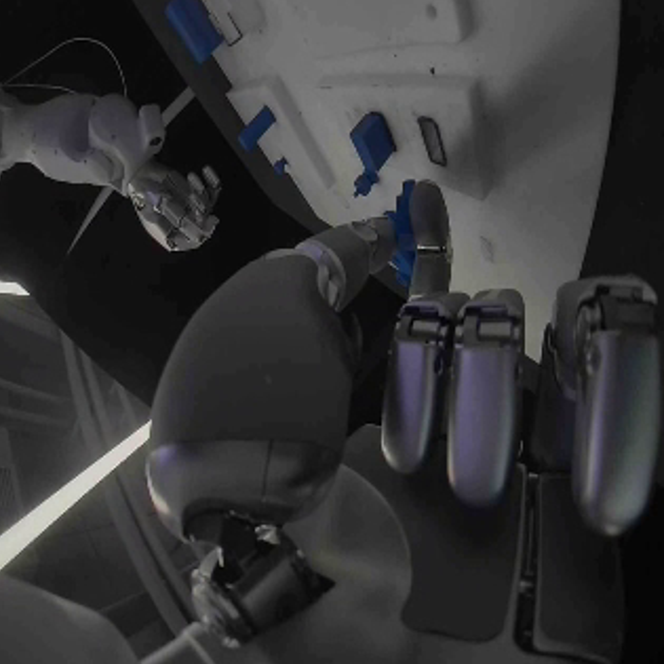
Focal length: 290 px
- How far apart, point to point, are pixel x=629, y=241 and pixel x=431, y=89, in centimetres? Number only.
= 10.3
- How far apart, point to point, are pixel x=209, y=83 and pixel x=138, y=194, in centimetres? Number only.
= 20.1
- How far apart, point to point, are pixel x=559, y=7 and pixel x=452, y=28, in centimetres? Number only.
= 3.7
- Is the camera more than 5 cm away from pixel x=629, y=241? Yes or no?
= yes
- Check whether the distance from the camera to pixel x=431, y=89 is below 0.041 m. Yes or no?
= no
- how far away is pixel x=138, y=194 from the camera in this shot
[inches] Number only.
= 13.5
